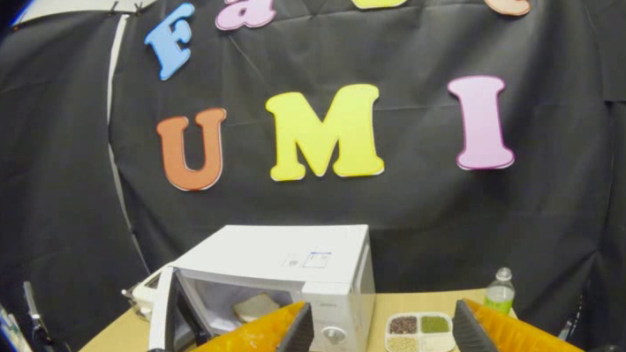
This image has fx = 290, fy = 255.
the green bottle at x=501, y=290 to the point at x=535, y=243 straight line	0.41 m
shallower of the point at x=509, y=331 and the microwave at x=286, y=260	The point at x=509, y=331
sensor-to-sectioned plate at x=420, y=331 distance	0.51 m
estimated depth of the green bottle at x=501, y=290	0.40 m
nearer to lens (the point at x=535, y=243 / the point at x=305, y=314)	The point at x=305, y=314
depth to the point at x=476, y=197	0.71 m
